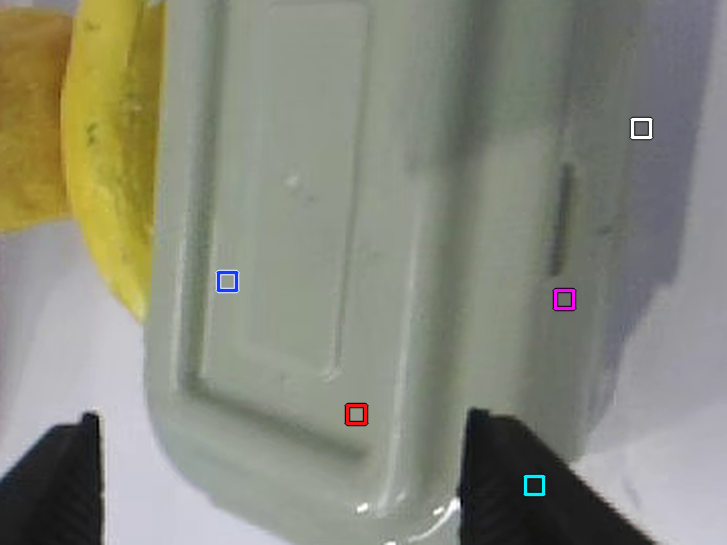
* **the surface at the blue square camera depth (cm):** 20.5
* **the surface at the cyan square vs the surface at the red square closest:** surface at the cyan square
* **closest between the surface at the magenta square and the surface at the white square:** surface at the magenta square
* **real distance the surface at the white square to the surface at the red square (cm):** 8.4
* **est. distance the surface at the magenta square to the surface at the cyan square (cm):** 7.2
